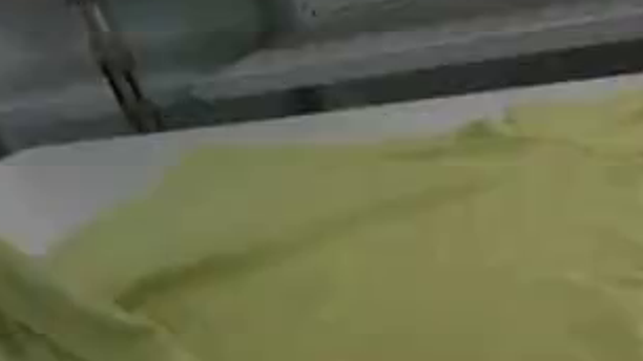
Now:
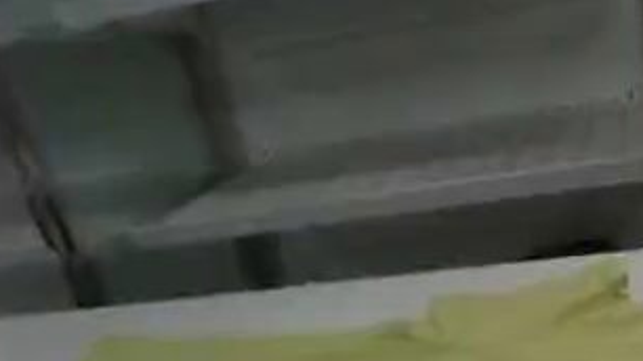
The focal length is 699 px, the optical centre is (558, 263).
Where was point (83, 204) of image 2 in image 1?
[146, 59]
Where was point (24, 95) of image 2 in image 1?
out of view
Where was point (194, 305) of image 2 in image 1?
[271, 124]
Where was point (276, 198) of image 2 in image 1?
[331, 52]
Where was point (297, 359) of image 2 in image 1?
[378, 157]
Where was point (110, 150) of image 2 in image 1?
[167, 0]
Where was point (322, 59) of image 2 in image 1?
out of view
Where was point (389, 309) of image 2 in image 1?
[463, 118]
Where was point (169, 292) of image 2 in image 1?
hidden
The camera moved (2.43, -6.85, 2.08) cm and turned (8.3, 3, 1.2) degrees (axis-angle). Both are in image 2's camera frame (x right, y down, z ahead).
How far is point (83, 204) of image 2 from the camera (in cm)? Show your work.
Match in image 1: (146, 59)
Lens distortion: too large to triangulate
Depth ≈ 111.1 cm
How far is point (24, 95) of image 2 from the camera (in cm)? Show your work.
Match in image 1: out of view, so can't triangulate
Depth ≈ 103.2 cm
